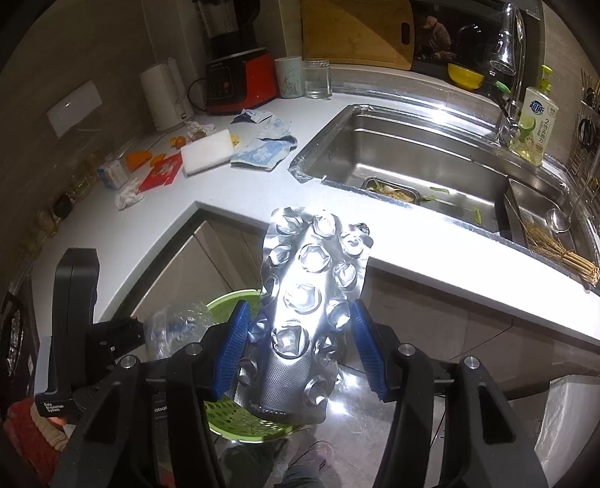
which is deeper point <293, 163> or the foil blister sheet located at <308, 300>
Answer:
point <293, 163>
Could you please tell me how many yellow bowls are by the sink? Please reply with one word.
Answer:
One
Where along the depth axis is point <299, 281>, counting from the camera in cm?
Answer:
11.6
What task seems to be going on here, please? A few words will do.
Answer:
Throwing packaging into a bin
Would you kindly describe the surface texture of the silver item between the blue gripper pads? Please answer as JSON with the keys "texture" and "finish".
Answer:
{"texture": "rows of raised round bumps", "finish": "shiny"}
What's the z-distance of point <317, 104> from the camera in cm?
Answer:
55.6
Depth ordering question: point <303, 53> in front of point <266, 395> relative to the camera?
Answer:
no
